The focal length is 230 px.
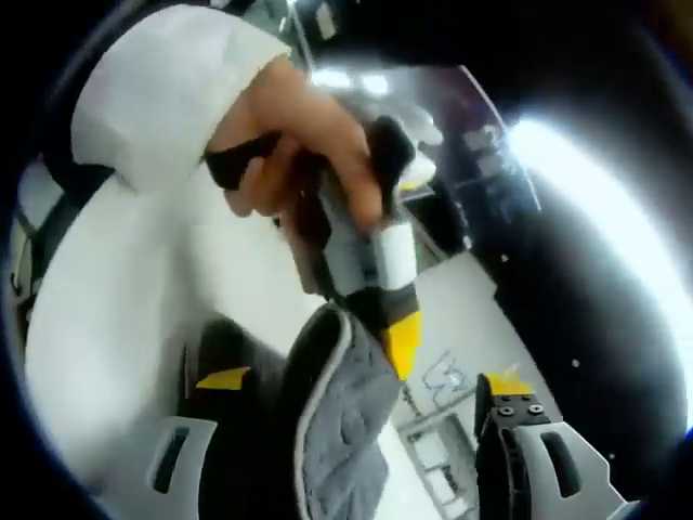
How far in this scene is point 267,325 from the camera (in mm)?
218

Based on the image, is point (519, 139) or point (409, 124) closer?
point (409, 124)

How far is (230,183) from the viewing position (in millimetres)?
115

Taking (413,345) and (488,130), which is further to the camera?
(488,130)

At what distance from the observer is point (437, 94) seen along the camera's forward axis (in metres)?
0.534

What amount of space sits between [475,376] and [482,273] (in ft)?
4.765

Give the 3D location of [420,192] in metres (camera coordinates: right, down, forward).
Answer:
(0.143, -0.188, 0.519)

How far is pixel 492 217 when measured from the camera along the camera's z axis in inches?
22.56

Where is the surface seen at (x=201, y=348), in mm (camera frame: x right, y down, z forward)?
(-93, 46, 105)

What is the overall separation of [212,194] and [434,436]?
2.519 m

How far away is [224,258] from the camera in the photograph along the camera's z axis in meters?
0.187

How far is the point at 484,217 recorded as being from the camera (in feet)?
1.875

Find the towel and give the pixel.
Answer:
[341, 432]

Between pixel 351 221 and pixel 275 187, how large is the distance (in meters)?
0.050

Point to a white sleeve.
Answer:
(162,91)

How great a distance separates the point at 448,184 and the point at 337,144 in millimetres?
551

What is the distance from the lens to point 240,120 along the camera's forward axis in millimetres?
88

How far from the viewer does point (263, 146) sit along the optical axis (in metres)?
0.107
